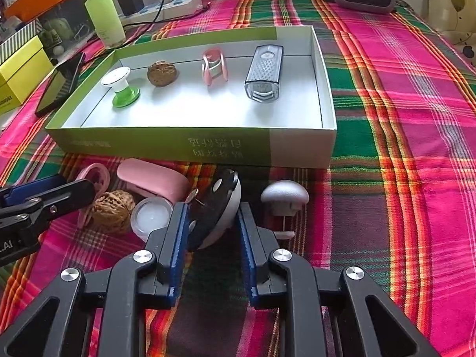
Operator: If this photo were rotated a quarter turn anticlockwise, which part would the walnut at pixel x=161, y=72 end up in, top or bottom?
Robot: bottom
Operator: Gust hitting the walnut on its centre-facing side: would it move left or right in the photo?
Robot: left
